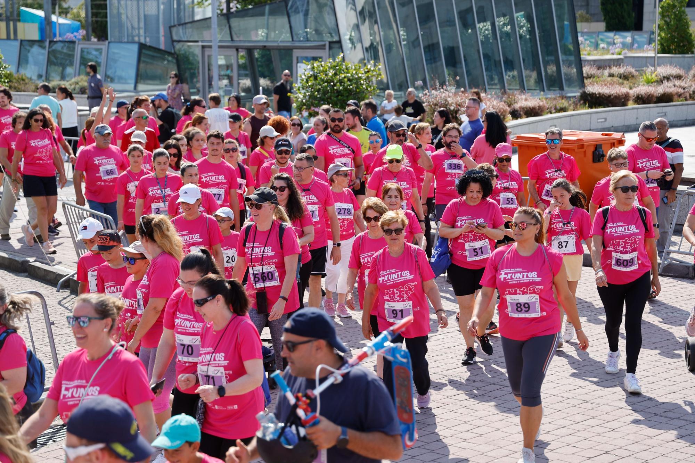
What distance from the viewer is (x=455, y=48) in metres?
29.5

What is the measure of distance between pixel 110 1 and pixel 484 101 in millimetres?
22853

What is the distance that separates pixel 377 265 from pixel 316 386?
11.7ft

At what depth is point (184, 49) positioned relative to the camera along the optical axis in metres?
29.3

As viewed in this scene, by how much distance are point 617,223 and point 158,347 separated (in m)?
4.44

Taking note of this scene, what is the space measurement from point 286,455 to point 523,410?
3.04 metres

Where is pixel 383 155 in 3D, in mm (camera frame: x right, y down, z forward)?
(492, -1055, 11539)

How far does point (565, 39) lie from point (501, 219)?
2413 centimetres

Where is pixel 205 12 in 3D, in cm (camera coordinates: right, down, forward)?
(-786, -1211, 4616)

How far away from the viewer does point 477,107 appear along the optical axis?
13102 millimetres

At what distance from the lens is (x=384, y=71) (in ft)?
90.4

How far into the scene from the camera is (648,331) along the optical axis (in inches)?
372

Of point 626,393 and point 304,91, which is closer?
point 626,393

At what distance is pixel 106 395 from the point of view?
12.1 feet

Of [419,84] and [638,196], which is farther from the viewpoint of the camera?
[419,84]

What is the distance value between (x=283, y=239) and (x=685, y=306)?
5.75 m

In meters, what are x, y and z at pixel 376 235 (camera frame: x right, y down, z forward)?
(0.28, 0.04, 8.06)

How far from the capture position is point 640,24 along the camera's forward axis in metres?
72.8

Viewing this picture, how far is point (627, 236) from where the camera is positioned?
7805mm

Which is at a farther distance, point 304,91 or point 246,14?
point 246,14

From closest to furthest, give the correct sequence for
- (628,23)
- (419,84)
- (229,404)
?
1. (229,404)
2. (419,84)
3. (628,23)

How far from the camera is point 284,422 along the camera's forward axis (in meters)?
3.56

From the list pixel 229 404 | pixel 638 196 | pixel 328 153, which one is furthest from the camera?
pixel 328 153
